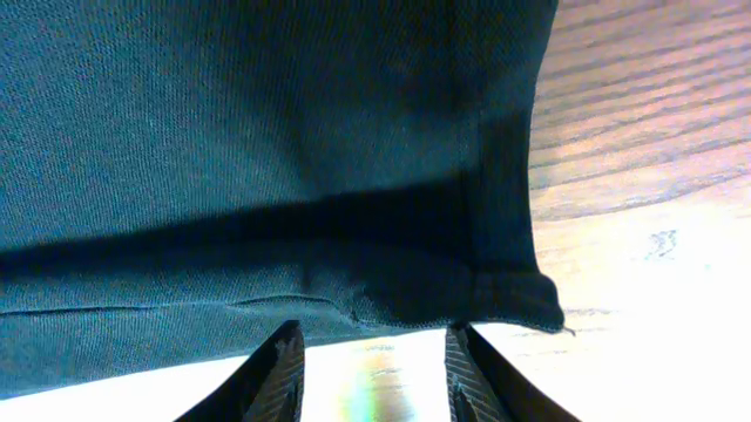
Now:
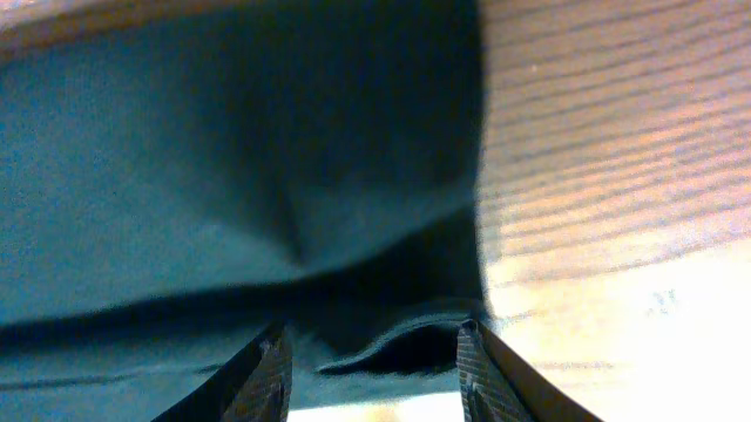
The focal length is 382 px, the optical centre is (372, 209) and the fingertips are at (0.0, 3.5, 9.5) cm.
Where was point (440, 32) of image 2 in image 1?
out of view
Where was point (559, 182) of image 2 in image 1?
[564, 110]
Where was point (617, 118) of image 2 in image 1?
[630, 38]
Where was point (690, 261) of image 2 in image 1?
[695, 201]
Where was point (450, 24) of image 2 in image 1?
out of view
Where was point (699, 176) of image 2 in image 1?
[712, 105]
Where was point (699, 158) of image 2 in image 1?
[714, 84]
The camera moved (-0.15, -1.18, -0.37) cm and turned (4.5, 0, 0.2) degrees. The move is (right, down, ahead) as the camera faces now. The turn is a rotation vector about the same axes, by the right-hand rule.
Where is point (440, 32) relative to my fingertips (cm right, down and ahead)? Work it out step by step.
Same point in image 1: out of view, so can't triangulate
Depth ≈ 8.9 cm
Right of the camera = (x − centre x) × depth / focal length = (440 − 372) × 8.9 / 382 = 1.6 cm
Down from the camera = (y − centre y) × depth / focal length = (32 − 209) × 8.9 / 382 = -4.1 cm
Offset = (right, down, depth) − fingertips = (1.6, -4.1, 8.9) − (0.0, 3.5, 9.5) = (1.6, -7.6, -0.6) cm
Is that point where the fingertips would close? no
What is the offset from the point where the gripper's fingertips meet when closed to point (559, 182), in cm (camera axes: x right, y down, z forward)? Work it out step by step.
Same point in image 1: (564, 110)
Lens distortion: small
Without the rotation = (564, 110) rotated by (-4.5, 0, -0.2) degrees = (560, 141)
Disparity in y = 141 − 182 = -41 px
Pixels from centre = 141 − 209 = -68 px
Depth = (focal length × move down − pixels from centre × move ahead) / disparity = (382 × (-1.18) − (-68) × (-0.37)) / (-41) = (-450.76 − 25.16) / (-41) = -475.92 / (-41) = 11.6 cm
Right of the camera = (x − centre x) × depth / focal length = (559 − 372) × 11.6 / 382 = 5.7 cm
Down from the camera = (y − centre y) × depth / focal length = (182 − 209) × 11.6 / 382 = -0.8 cm
Offset = (right, down, depth) − fingertips = (5.7, -0.8, 11.6) − (0.0, 3.5, 9.5) = (5.7, -4.3, 2.1) cm
Is that point where the fingertips would close? no
